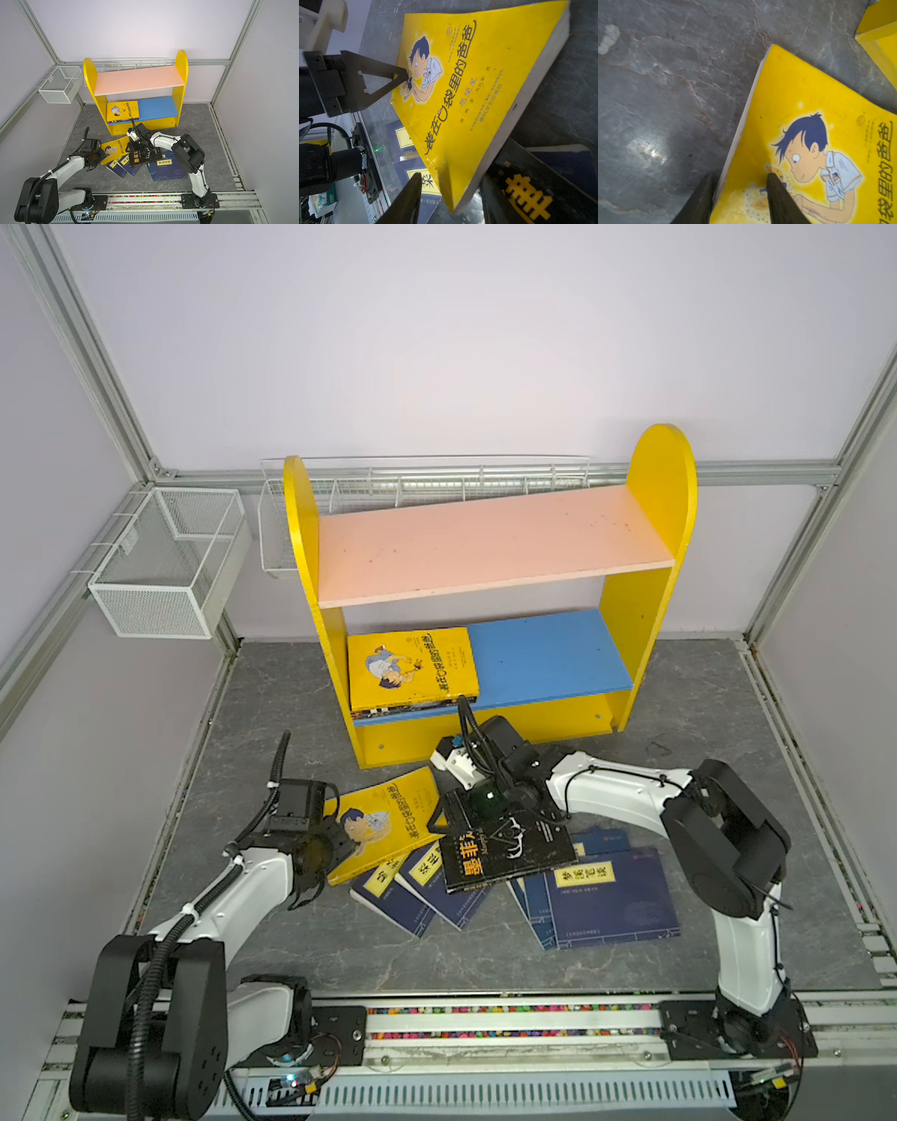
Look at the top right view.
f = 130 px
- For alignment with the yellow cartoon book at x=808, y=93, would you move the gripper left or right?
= right
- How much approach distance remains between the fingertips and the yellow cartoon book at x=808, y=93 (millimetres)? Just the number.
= 31
